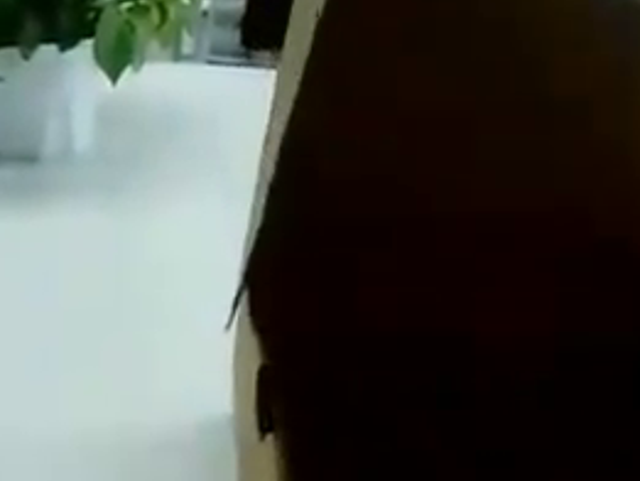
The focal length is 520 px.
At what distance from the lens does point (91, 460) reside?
20.6 cm

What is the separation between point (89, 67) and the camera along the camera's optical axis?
1.616 feet

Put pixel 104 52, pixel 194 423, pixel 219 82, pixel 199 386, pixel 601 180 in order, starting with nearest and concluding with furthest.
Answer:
1. pixel 601 180
2. pixel 194 423
3. pixel 199 386
4. pixel 104 52
5. pixel 219 82

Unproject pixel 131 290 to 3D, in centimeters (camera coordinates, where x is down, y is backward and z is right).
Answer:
(3.1, -32.4, -12.4)

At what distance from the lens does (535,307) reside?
250 millimetres

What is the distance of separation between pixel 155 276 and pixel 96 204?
0.128 meters

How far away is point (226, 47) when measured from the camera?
297.3 cm

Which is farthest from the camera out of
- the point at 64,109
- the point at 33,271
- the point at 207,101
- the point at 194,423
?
the point at 207,101

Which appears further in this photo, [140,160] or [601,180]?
[140,160]

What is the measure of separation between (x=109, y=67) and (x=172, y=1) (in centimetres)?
16.3

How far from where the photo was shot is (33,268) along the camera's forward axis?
32.9 cm

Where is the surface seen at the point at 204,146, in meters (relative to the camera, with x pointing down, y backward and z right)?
(-0.112, -0.587, -0.132)

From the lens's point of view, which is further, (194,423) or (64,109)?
(64,109)

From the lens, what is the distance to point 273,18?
266.3 cm

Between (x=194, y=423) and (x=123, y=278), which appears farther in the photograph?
(x=123, y=278)

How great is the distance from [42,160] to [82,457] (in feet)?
1.294

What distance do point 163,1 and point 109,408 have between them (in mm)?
457

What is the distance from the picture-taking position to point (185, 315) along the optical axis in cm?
31.2

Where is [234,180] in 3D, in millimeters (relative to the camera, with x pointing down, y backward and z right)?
(-61, -509, -84)

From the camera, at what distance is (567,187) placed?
21.1cm

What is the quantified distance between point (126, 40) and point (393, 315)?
342mm

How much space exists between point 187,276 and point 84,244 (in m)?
0.092

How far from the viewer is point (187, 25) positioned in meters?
0.553
